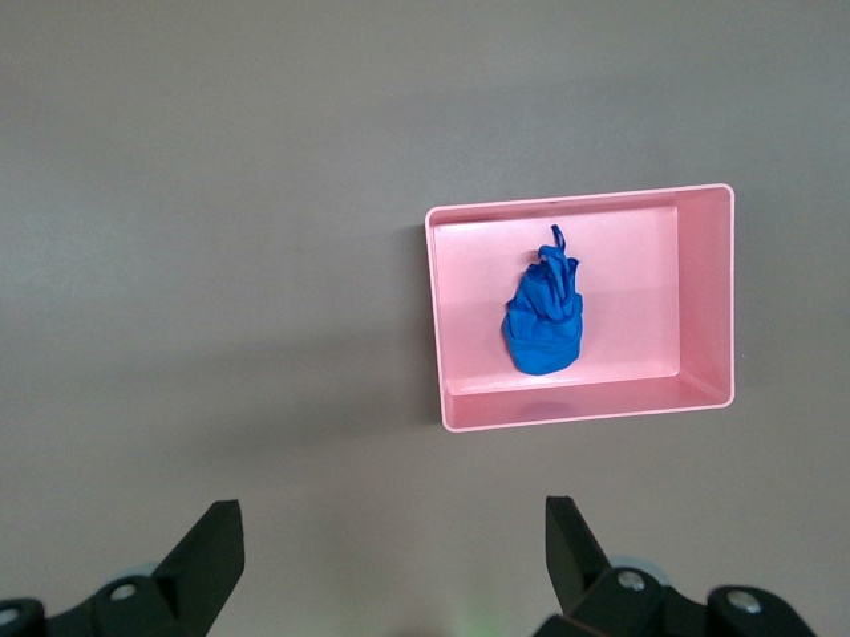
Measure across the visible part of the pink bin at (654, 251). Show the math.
Physical size ≈ 33.4 cm
Edges: (434, 320), (732, 296)
Size in the image = √((732 − 434)² + (320 − 296)²) = 299 px
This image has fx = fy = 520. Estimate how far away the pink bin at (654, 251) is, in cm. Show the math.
Depth = focal length × physical size ÷ size in the image = 520 × 33.4 ÷ 299 = 58.1 cm
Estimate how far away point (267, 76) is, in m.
0.590
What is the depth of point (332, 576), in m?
0.687
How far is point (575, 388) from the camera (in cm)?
64.4
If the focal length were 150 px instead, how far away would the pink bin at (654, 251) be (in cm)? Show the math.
Depth = focal length × physical size ÷ size in the image = 150 × 33.4 ÷ 299 = 16.8 cm
